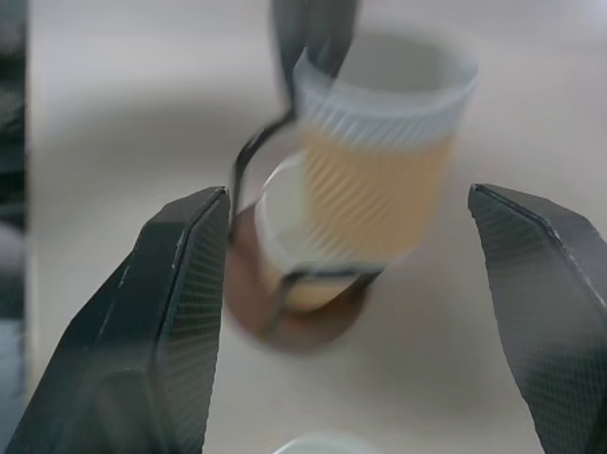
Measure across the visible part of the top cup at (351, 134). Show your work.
Physical size: about 6.2 cm
Opposite edges: (299, 118), (447, 165)
Size in pixels = sqrt((447 - 299)^2 + (165 - 118)^2) = 155 px
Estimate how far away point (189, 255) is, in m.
0.072
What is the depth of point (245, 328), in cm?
32.3
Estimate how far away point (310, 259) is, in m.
0.249
